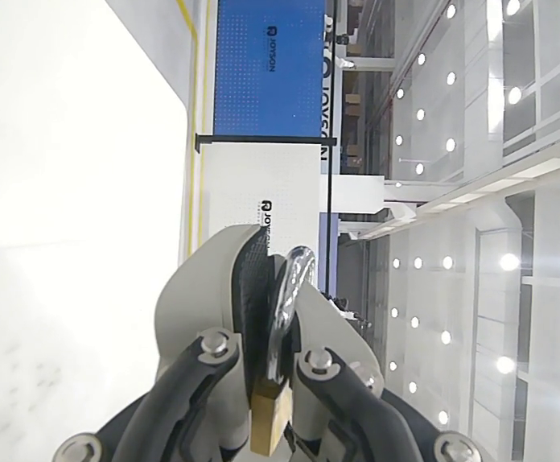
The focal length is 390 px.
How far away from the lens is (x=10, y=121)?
0.840 ft

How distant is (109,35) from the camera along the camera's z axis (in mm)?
395

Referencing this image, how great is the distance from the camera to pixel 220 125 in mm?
3398

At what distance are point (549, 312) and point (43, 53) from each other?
7528 mm

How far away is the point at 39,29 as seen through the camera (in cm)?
28.2

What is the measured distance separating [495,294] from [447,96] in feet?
12.637

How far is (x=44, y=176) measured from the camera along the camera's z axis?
294 mm

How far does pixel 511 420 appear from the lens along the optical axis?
257.68 inches

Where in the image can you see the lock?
(269, 422)

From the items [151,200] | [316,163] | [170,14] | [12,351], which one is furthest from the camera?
[316,163]

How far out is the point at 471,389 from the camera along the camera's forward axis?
7261mm

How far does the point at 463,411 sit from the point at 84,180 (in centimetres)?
886.9

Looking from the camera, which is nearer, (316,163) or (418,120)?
(316,163)

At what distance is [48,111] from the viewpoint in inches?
11.74

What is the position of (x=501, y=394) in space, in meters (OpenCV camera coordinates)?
(4.044, 2.967, 6.653)

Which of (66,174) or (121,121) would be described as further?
(121,121)

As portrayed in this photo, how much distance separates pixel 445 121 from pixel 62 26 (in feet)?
27.141

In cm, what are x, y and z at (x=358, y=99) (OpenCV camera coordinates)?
(181.9, -303.6, 916.6)
